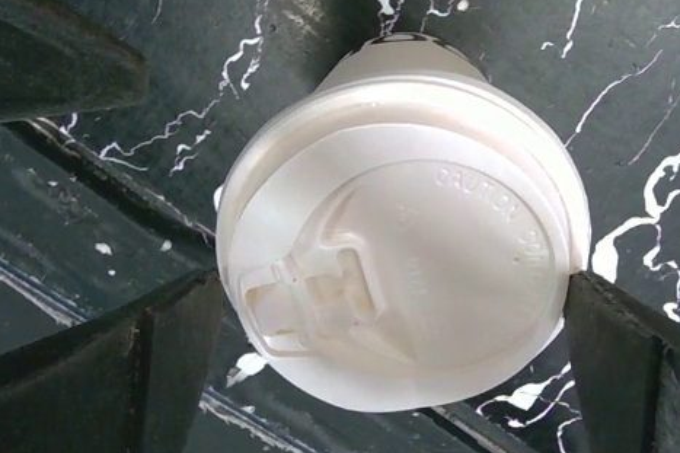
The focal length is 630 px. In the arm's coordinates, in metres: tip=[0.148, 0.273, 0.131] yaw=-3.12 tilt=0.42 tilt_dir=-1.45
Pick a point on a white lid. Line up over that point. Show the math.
White lid: at (404, 223)
Going straight down, the gripper lands at: (387, 282)
Gap right in the image ≈ 0.004 m
Gap up in the image ≈ 0.020 m
Image right, in the arm's axes = (cos(yaw), sin(yaw)) = (cos(-3.12), sin(-3.12)) = (-1.000, -0.022)
Image up, in the arm's axes = (-sin(yaw), cos(yaw)) = (0.022, -1.000)
Move = gap right × image right + gap up × image up = 0.004 × (-1.000, -0.022) + 0.020 × (0.022, -1.000) = (-0.004, -0.020) m
New position = tip + move = (0.148, 0.273) + (-0.004, -0.020) = (0.144, 0.253) m
Length of the move = √((-0.004)² + (-0.020)²) = 0.02040 m
Already lined up (within 0.02 m)? 0.02040 ≥ 0.02, so no
